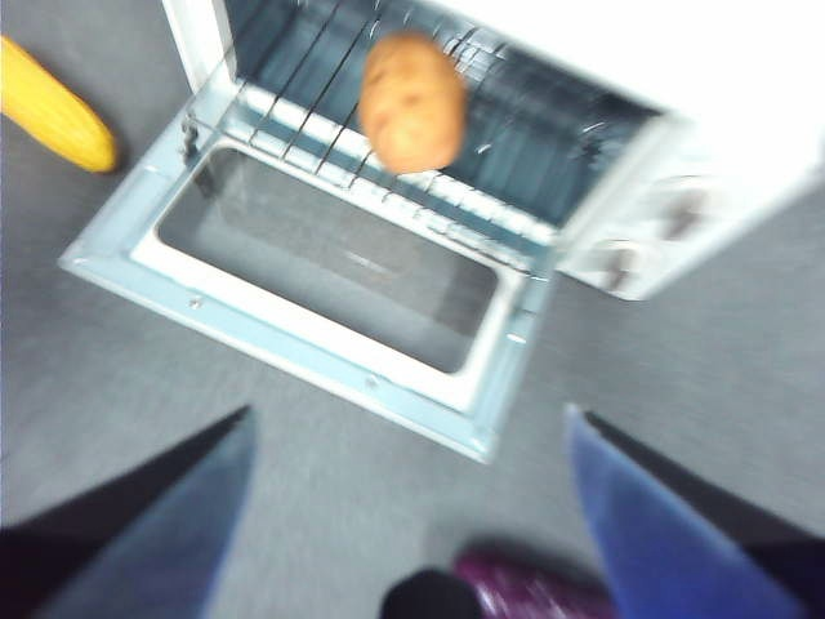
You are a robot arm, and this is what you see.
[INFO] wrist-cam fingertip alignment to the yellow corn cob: left by 25.0 cm; up by 5.1 cm
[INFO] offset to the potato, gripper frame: left by 0.4 cm; up by 6.4 cm; forward by 22.8 cm
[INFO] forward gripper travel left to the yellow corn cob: 30.2 cm
